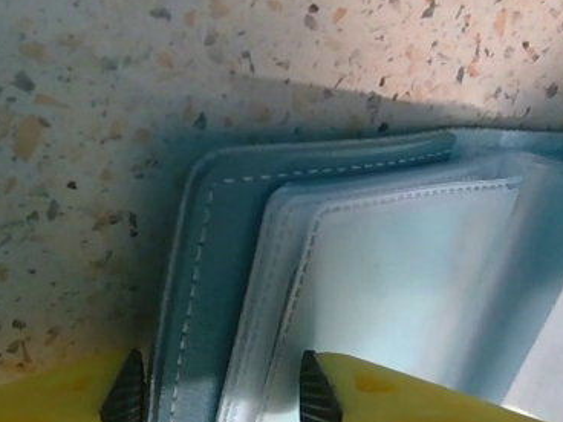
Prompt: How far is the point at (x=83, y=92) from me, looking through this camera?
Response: The depth is 7.3 cm.

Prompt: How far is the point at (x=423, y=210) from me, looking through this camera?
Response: The depth is 10.1 cm.

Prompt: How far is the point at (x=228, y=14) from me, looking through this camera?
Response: The depth is 7.9 cm.

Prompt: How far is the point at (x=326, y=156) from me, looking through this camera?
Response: The depth is 9.2 cm.

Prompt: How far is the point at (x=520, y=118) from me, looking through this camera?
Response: The depth is 13.0 cm.

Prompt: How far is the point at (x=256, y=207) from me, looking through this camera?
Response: The depth is 8.3 cm.

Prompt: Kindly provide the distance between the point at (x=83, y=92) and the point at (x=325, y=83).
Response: About 3.9 cm apart.

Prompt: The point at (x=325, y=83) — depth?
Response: 9.5 cm or so.

